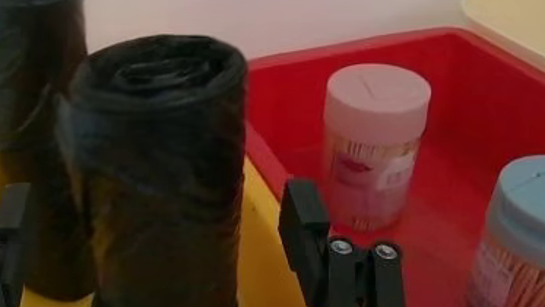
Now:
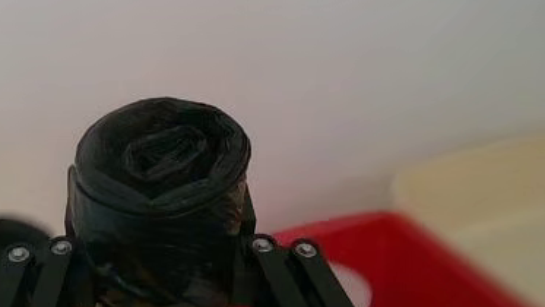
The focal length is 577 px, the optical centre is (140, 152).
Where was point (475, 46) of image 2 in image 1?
out of view
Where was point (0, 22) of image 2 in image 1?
out of view
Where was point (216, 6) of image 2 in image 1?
out of view
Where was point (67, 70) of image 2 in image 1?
out of view
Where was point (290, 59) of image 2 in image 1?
out of view
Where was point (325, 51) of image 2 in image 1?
out of view
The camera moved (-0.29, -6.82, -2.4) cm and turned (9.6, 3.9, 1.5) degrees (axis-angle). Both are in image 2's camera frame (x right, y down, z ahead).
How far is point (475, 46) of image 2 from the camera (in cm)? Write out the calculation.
Same point in image 1: out of view, so can't triangulate
Depth ≈ 50.2 cm
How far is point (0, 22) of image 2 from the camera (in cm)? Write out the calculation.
Same point in image 1: out of view, so can't triangulate
Depth ≈ 34.9 cm
